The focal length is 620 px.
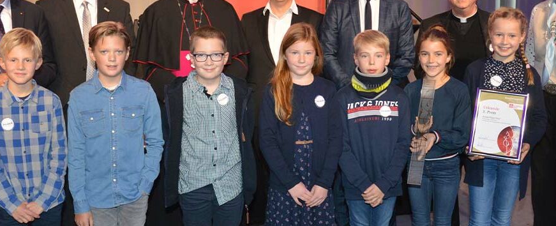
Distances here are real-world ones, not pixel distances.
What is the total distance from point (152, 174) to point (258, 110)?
3.77 ft

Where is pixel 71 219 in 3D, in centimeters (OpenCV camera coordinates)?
(-118, 61, 352)

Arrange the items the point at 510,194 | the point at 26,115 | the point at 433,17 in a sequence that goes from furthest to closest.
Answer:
1. the point at 433,17
2. the point at 510,194
3. the point at 26,115

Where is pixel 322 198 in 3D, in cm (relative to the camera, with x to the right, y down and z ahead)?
(20, 40, 294)

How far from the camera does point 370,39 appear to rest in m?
3.01

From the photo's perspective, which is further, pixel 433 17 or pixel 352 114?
pixel 433 17

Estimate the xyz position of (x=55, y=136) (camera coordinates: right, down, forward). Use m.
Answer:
(-1.00, 0.11, 2.76)

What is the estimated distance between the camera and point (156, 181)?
11.2ft

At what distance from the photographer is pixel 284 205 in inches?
117

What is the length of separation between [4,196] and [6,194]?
13 millimetres

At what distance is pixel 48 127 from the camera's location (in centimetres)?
275

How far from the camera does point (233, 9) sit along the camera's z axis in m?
3.70

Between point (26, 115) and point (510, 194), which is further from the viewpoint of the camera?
point (510, 194)

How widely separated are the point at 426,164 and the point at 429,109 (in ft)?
0.88

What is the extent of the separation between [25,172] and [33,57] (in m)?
0.52

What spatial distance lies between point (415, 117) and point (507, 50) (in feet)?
1.83

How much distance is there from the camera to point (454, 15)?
372cm

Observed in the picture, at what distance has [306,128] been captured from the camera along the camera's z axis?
294 centimetres

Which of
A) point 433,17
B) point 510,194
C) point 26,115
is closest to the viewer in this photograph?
point 26,115

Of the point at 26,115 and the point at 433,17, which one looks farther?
the point at 433,17

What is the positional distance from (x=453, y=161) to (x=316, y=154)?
2.27ft

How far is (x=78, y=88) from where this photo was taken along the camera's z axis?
2776mm

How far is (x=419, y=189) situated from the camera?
10.2 feet
